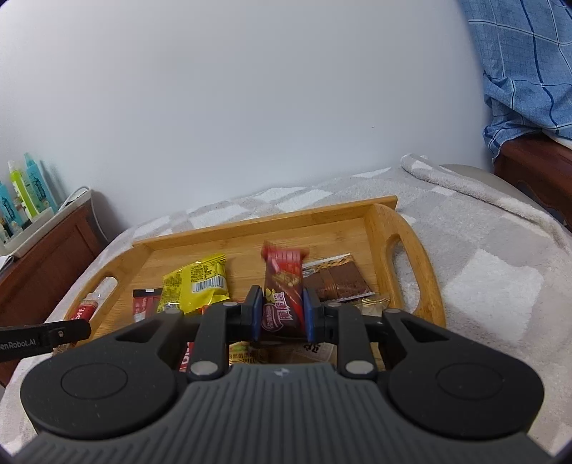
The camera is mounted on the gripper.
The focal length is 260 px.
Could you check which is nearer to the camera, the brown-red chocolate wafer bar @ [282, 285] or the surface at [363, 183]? The brown-red chocolate wafer bar @ [282, 285], it seems.
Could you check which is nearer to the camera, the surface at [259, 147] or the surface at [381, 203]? The surface at [381, 203], it seems.
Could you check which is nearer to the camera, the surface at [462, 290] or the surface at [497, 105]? The surface at [462, 290], it seems.
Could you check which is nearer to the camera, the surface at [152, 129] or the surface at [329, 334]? The surface at [329, 334], it seems.
